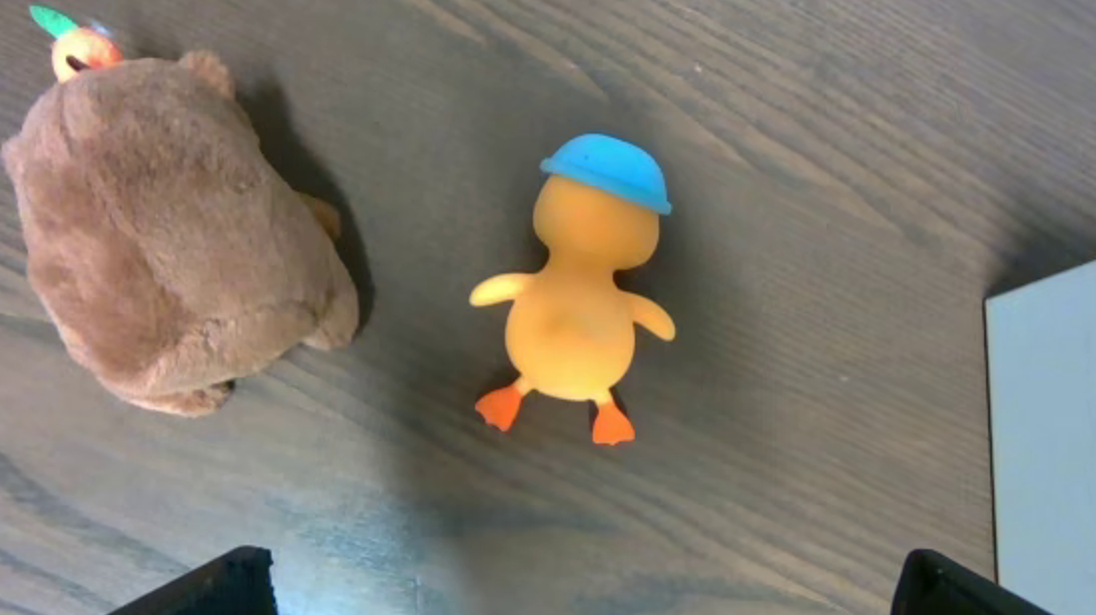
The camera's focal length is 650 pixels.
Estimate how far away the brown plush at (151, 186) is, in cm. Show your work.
Physical size ~ 9.6 cm
Opposite edges: (93, 70), (247, 375)
Size in the image = sqrt((247 - 93)**2 + (375 - 70)**2) = 342 px
Distance = focal length * physical size / size in the image = 650 * 9.6 / 342 = 18.2 cm
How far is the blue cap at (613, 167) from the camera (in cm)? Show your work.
Physical size ~ 4.3 cm
Opposite edges: (560, 148), (665, 186)
Size in the image = sqrt((665 - 560)**2 + (186 - 148)**2) = 112 px
Distance = focal length * physical size / size in the image = 650 * 4.3 / 112 = 25.0 cm
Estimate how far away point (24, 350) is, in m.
0.232
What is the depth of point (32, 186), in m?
0.167
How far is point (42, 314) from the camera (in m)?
0.235
